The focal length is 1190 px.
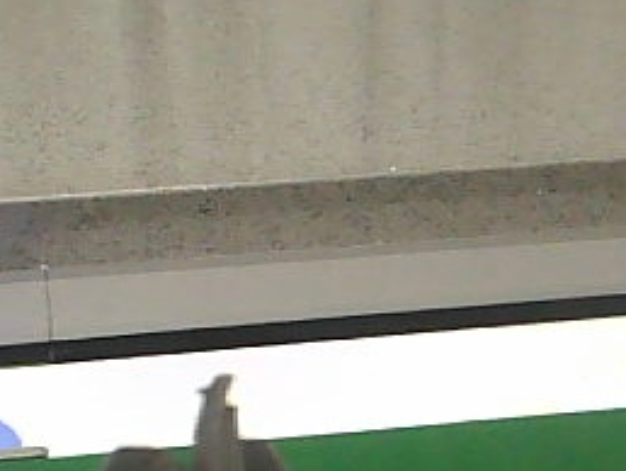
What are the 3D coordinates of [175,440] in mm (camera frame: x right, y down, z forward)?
(-64, 96, 555)

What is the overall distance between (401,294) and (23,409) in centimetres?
20.9

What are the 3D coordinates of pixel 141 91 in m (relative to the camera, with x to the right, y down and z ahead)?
(-0.105, -0.089, 0.723)

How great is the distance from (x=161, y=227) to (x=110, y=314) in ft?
0.20

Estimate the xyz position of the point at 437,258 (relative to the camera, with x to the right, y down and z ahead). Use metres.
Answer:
(0.065, 0.012, 0.639)

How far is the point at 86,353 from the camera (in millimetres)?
626

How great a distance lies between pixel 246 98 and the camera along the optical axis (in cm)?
72.1

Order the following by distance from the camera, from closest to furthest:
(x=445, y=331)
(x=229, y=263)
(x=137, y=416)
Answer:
(x=137, y=416) < (x=229, y=263) < (x=445, y=331)

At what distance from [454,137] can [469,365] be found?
0.414 ft

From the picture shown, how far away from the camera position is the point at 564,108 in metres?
0.70

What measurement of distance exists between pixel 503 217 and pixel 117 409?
0.727 ft

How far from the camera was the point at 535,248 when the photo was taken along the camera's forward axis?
0.65 metres

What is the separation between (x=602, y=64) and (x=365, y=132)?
196 millimetres

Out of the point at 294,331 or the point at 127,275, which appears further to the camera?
the point at 294,331

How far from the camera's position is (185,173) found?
60.3 centimetres

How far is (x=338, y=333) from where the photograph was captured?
0.65 metres

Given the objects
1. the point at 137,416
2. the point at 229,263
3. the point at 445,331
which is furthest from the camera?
the point at 445,331

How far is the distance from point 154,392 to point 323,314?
0.343ft

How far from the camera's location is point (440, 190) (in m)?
0.61

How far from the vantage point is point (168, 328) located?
626 millimetres

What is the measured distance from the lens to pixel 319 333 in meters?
0.65

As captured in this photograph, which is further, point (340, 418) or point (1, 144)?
point (1, 144)

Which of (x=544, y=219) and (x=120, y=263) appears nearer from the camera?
(x=120, y=263)
